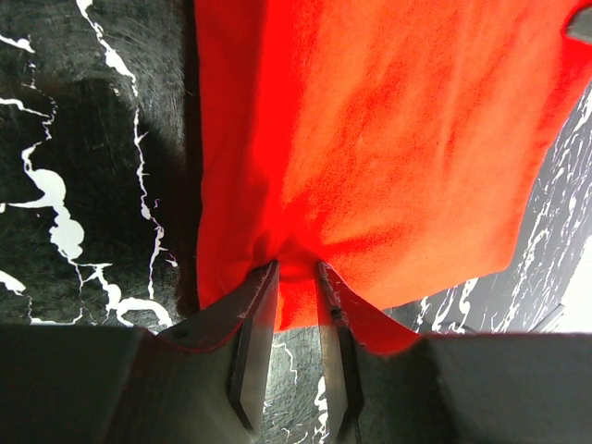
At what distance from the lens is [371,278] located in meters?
0.190

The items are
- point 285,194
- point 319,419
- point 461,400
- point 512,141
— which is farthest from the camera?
point 319,419

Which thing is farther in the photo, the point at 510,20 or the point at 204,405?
the point at 510,20

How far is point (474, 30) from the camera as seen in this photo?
0.547 ft

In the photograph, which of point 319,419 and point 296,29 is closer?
point 296,29

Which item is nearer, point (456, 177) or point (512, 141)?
point (456, 177)

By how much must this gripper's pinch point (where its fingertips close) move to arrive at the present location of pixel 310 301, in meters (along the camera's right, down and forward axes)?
(0.008, 0.016, 0.020)

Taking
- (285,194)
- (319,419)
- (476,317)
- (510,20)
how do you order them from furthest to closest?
(476,317), (319,419), (510,20), (285,194)

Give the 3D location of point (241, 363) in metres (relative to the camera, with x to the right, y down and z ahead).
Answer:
(-0.012, 0.030, 0.079)

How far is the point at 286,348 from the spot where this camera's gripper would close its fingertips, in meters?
0.064

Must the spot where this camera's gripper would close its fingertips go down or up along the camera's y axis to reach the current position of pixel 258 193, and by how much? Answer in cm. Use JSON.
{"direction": "up", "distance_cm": 3.1}

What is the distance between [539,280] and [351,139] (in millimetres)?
462

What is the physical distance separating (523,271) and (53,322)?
455 millimetres

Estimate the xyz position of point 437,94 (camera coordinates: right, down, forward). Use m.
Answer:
(0.066, -0.062, 0.169)

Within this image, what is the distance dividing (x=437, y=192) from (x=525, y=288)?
1.129ft

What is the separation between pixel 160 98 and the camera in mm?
107

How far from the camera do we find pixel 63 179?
0.100 meters

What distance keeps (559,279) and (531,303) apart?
96 millimetres

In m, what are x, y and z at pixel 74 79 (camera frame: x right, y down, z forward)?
(-0.058, -0.038, 0.093)

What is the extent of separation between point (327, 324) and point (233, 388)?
42 mm

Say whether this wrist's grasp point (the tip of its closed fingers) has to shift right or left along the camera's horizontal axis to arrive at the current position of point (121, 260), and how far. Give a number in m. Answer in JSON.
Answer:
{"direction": "left", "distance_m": 0.056}

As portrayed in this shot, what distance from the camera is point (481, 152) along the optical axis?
0.207 metres

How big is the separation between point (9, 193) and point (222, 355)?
78mm

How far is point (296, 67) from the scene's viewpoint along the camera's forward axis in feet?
0.404

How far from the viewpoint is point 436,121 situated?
17.5cm

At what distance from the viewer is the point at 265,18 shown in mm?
109

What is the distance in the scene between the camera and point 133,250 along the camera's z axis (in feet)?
0.394
